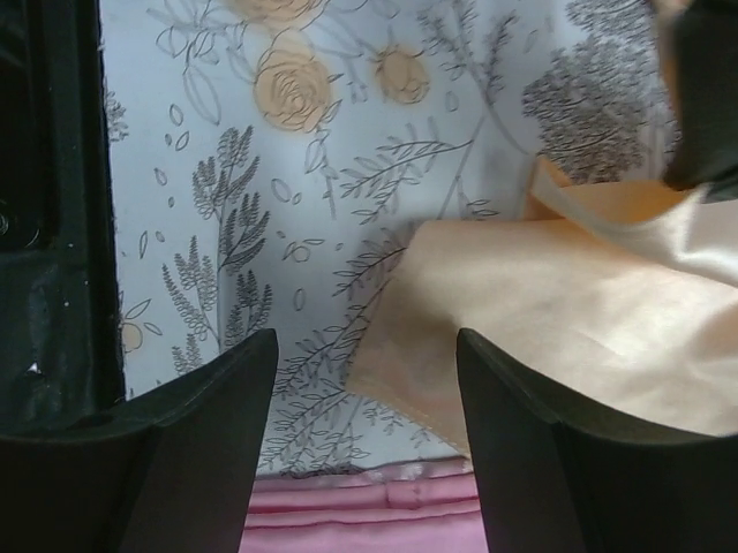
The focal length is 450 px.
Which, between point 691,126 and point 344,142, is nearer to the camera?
point 691,126

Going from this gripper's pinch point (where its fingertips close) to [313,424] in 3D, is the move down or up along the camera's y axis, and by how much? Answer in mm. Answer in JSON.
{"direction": "down", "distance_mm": 35}

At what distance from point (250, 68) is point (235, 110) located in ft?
0.049

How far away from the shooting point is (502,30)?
16.7cm

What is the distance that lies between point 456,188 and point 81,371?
15.0 centimetres

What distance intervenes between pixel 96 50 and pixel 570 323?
181 millimetres

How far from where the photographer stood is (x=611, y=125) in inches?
7.01

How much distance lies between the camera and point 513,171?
0.174 metres

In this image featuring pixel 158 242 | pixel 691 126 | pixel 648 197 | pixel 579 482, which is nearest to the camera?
pixel 579 482

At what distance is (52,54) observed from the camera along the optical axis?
5.73 inches

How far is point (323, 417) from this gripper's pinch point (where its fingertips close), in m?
0.043

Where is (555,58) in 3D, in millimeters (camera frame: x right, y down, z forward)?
(71, -85, 171)

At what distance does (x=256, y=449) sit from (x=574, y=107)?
167 millimetres

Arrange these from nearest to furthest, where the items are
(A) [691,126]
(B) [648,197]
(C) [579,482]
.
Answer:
(C) [579,482]
(A) [691,126]
(B) [648,197]

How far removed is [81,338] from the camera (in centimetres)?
15.7

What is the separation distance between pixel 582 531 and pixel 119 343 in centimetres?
15.2

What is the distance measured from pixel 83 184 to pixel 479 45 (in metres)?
0.148

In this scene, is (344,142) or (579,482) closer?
(579,482)

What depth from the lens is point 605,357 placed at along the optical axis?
0.503 ft

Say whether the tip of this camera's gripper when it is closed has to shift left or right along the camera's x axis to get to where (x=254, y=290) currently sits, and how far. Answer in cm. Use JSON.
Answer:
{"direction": "left", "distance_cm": 4.0}

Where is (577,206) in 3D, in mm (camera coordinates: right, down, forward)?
(63, -23, 136)

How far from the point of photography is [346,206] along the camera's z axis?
0.541ft

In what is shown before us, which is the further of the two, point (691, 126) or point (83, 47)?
point (83, 47)

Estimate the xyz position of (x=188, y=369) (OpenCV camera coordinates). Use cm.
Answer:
(-6.5, 3.2, 16.2)

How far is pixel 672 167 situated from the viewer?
0.343ft

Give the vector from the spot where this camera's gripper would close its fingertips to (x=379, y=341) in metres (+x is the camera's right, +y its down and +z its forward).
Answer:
(0.005, 0.002, 0.012)

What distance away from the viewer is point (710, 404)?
0.524ft
